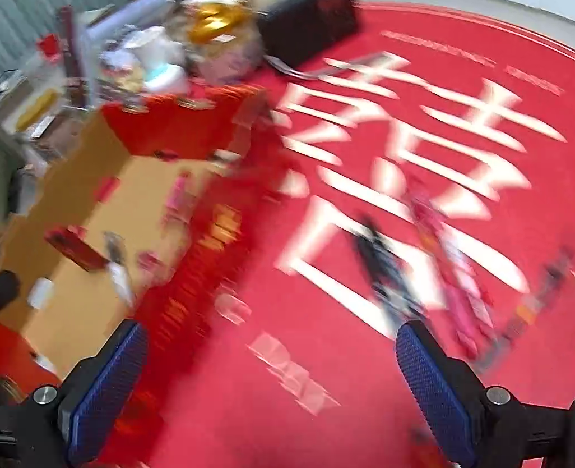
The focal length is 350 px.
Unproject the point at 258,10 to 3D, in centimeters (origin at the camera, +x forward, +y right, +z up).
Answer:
(39.3, -3.6, 30.0)

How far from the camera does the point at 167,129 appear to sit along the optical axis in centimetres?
33.2

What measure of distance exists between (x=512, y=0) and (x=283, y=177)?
1.60 metres

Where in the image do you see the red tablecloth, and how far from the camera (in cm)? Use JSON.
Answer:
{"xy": [324, 462], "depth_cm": 17.3}

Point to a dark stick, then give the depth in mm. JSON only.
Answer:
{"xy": [532, 305], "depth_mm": 182}

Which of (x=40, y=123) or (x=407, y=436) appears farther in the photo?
(x=40, y=123)

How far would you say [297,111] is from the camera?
36.1cm

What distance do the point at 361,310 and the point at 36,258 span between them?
34.7 centimetres

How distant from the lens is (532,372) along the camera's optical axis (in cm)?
16.0

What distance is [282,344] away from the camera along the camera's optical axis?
0.739ft

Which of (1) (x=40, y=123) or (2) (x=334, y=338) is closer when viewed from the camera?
(2) (x=334, y=338)

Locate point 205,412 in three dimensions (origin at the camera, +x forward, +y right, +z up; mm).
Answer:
(211, -55, -123)

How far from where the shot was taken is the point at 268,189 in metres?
0.27

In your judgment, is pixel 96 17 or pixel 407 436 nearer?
pixel 407 436

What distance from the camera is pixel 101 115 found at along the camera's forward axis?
0.36 metres

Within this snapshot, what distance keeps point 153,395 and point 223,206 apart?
13.3 centimetres

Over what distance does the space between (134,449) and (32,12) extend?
233.1 centimetres

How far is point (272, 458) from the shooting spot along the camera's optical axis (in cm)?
18.2

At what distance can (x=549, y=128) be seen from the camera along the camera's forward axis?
0.812 ft

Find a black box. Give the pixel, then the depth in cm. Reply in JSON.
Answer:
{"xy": [307, 13], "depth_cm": 36.8}
